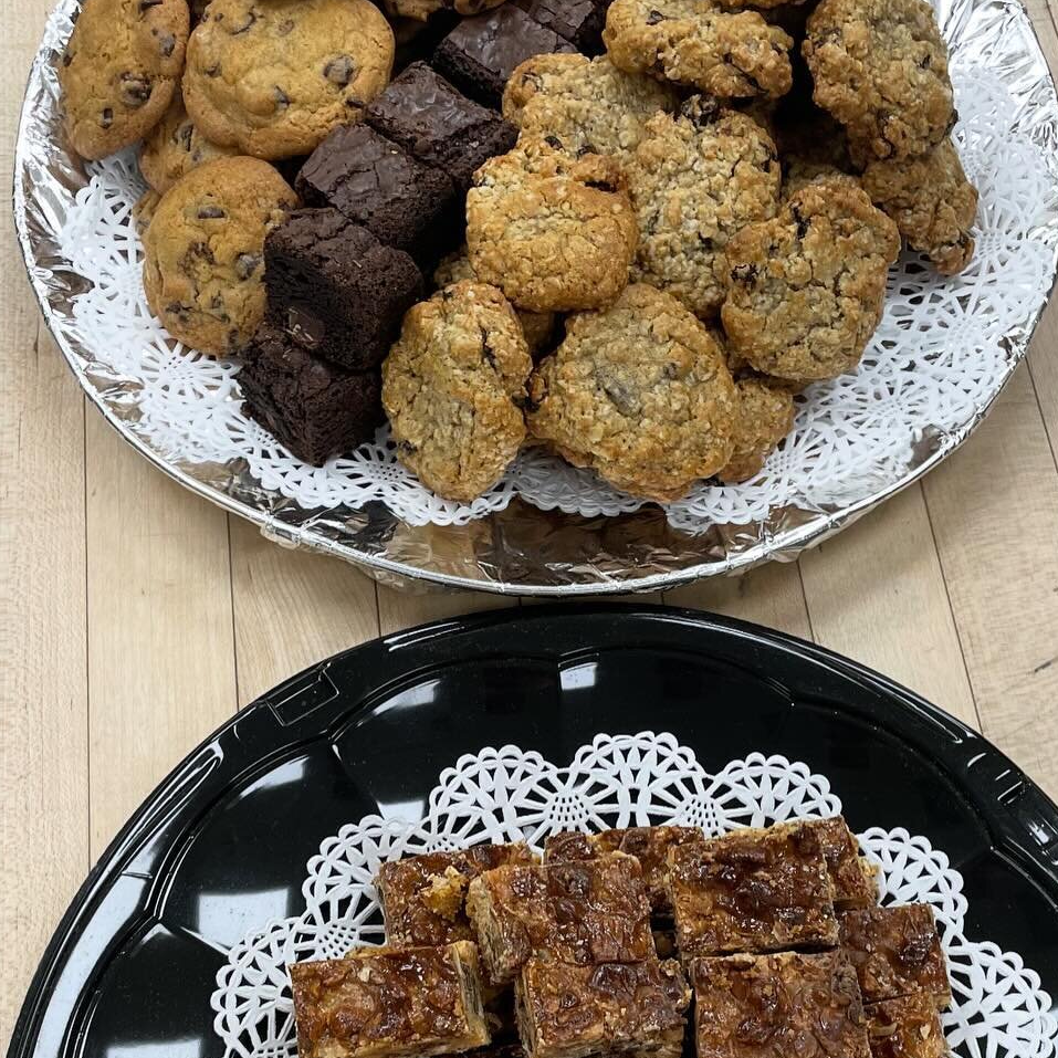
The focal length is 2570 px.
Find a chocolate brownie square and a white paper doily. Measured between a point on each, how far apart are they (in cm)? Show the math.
Chocolate brownie square: pixel (338, 287), depth ≈ 92.5 cm
White paper doily: pixel (595, 797), depth ≈ 93.9 cm
Offset across the image ≈ 20.6 cm
Depth offset = 93.9 - 92.5 = 1.4 cm
Distance = sqrt(offset across the image^2 + depth offset^2) = sqrt(20.6^2 + 1.4^2) = 20.6 cm
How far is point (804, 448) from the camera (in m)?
0.990
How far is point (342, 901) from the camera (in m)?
0.922
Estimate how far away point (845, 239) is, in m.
0.945
